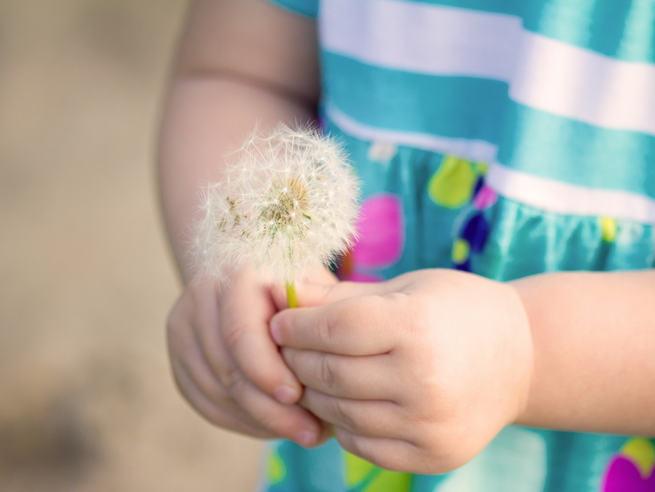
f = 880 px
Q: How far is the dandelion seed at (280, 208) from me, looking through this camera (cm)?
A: 21.9
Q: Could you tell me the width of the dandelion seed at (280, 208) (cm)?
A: 4.6
